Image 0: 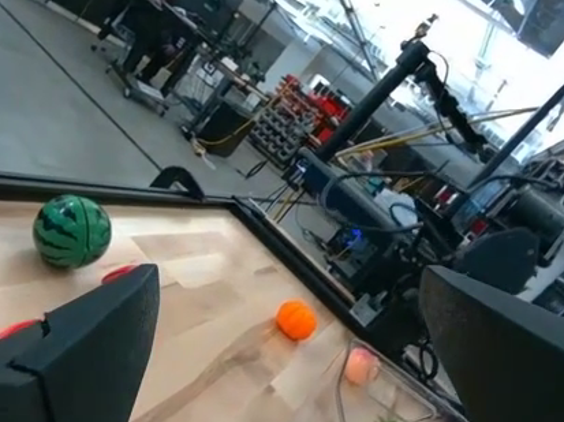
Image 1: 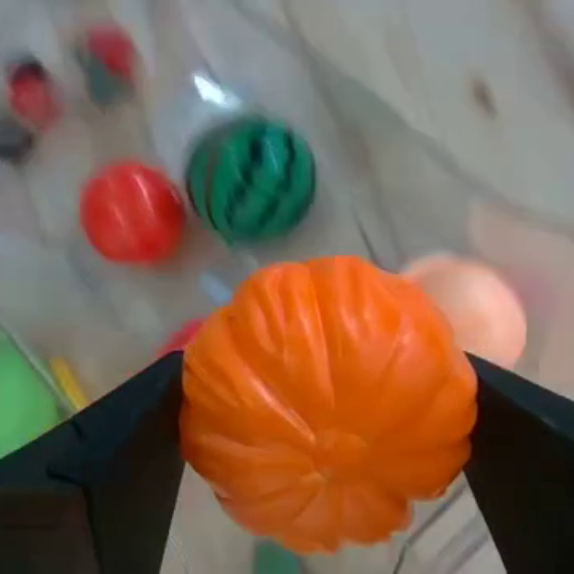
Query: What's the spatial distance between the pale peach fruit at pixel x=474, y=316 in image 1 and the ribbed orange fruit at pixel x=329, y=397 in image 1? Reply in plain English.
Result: I get 14.7 cm.
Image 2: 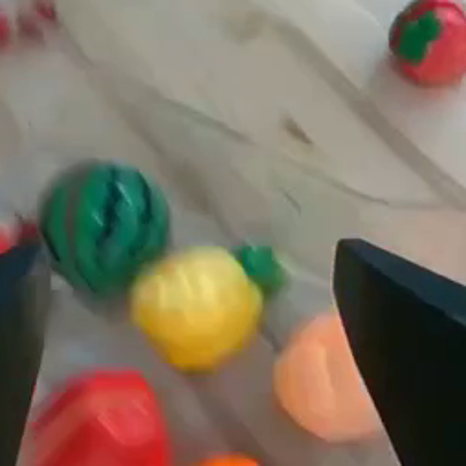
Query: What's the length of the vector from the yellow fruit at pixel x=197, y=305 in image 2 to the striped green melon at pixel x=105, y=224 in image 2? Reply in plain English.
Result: Around 5.2 cm, point to point.
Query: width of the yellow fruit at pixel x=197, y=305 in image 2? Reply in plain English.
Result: That'd be about 5.0 cm.
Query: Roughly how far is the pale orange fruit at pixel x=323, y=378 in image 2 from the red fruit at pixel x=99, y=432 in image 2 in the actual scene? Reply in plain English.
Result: Somewhere around 9.0 cm.
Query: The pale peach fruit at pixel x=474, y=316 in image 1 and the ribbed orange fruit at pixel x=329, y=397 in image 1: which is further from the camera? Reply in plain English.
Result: I'd go with the pale peach fruit.
